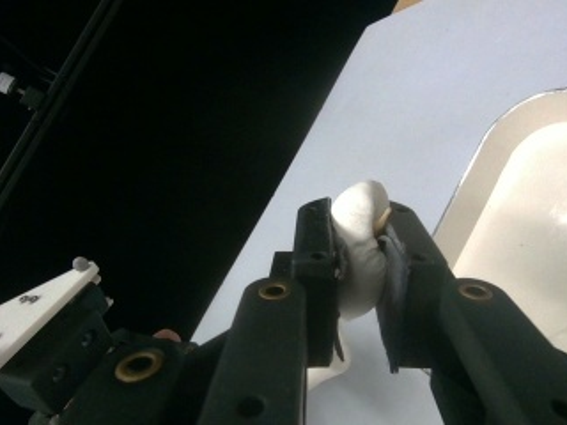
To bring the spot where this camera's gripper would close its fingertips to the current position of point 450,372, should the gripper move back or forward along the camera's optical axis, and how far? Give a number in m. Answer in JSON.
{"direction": "back", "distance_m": 0.042}

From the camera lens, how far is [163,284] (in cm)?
106.6

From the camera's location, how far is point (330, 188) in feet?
1.217

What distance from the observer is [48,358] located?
0.584 ft

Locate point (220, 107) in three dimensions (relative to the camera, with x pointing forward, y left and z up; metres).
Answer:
(1.022, 0.162, 0.276)

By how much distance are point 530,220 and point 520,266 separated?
0.024 metres

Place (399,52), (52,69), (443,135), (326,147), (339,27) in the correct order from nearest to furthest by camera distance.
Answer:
(443,135) → (399,52) → (326,147) → (52,69) → (339,27)

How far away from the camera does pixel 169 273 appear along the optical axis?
1.064 meters

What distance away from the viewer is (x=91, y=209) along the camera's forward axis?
0.985 metres

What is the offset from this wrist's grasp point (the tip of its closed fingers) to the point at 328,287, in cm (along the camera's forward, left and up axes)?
(-3.4, 0.9, -0.9)

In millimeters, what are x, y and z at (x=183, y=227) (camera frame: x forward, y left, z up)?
(1052, 264, -40)

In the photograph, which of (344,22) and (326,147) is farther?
(344,22)

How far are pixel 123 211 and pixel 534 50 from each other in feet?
3.155

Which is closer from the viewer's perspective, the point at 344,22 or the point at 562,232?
the point at 562,232

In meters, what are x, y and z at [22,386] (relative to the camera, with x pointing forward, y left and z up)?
(0.172, 0.110, -0.074)

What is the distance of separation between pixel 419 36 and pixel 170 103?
757 mm

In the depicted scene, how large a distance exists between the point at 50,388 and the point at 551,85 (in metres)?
0.297

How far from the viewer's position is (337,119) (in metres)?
0.435

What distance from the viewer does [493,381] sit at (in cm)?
4.8

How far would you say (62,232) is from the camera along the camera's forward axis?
0.977 meters

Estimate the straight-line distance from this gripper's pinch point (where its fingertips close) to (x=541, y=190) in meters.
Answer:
0.130

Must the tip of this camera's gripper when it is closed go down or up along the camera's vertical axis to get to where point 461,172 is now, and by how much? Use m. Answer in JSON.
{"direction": "up", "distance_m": 0.032}

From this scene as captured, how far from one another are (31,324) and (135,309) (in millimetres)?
955

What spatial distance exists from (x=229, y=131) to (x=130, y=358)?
3.326 ft

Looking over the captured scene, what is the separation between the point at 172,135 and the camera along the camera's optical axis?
1003 mm

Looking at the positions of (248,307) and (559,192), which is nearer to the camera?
(248,307)

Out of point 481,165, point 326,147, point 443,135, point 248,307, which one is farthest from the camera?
point 326,147
